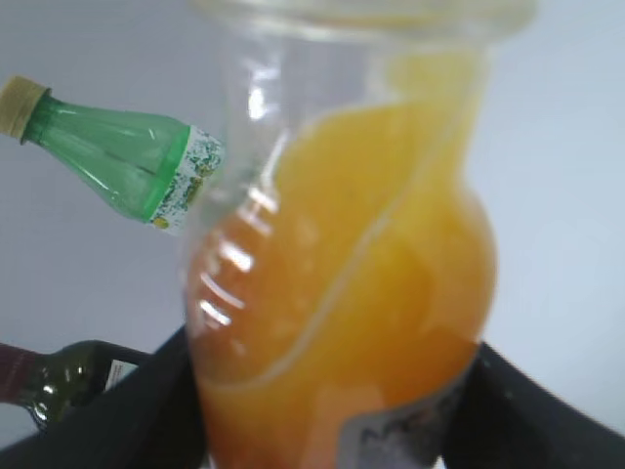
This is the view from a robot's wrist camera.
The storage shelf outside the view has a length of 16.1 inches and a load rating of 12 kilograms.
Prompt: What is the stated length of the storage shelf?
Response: 16.1 inches

Prompt: What's the distance to the surface at [126, 153] from the camera position (millimeters)? Roughly is fine. Use a full sentence.
Response: From the viewpoint of this photo, the surface at [126, 153] is 247 millimeters away.

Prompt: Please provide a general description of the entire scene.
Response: A clear container with orange and yellow contents fills the centre of the view, close to the camera and out of focus. Behind it, a green bottle and a dark bottle lie on a plain grey surface at the left. Dark, blurred gripper parts are visible along the lower edge.

Prompt: does the green bottle at pixel [127, 161] sit further than 100 millimeters away from the lens
Response: Yes

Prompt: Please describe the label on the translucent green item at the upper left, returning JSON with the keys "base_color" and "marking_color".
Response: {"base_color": "white", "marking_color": "green"}

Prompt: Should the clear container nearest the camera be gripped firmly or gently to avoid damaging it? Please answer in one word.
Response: Gently

Prompt: What is the depth value of the surface at [167, 145] (millimeters)? Roughly is fine. Use a full sentence.
Response: In camera coordinates, the surface at [167, 145] has a depth of 251 millimeters.

Prompt: distance camera the wine bottle at pixel [68, 377]
In millimeters, please. Roughly is fine. Use a full sentence.
Response: The distance between the lens and the wine bottle at pixel [68, 377] is 268 millimeters.

